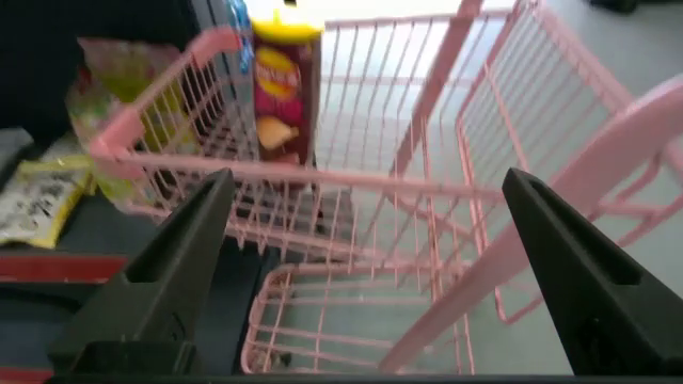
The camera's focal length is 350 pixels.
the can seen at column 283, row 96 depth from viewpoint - 31 cm
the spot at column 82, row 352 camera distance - 6 cm
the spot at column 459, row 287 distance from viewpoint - 27 cm
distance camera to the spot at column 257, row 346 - 70 cm
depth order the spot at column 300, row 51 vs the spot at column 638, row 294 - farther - the spot at column 300, row 51
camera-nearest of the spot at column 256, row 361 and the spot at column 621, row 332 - the spot at column 621, row 332
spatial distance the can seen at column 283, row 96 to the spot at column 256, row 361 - 57 cm
